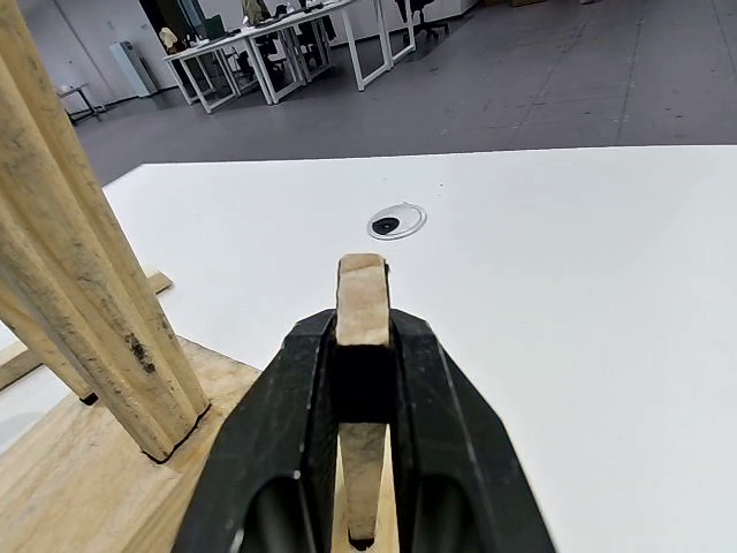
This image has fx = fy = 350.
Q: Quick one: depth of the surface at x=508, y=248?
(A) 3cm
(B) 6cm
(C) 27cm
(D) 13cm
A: C
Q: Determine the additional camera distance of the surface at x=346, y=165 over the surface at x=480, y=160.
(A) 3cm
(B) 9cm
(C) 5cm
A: B
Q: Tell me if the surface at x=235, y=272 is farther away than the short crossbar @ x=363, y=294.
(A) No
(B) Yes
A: B
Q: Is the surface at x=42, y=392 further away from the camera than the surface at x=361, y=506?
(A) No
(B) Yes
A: B
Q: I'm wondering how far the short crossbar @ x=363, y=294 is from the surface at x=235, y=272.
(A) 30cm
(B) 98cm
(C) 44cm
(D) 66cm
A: A
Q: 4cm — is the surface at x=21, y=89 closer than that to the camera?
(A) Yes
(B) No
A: B
